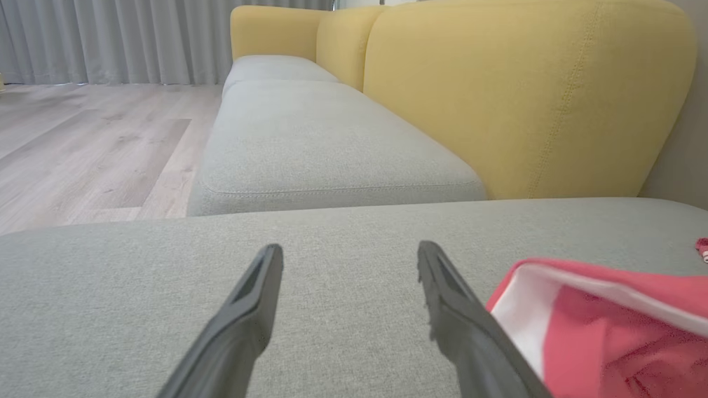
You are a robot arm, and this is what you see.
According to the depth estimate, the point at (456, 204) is 475 millimetres from the camera.
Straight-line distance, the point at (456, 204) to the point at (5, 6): 4203 millimetres.
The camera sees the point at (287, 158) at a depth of 634 millimetres.
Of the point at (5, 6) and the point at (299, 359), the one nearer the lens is the point at (299, 359).
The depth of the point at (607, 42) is 559 millimetres.
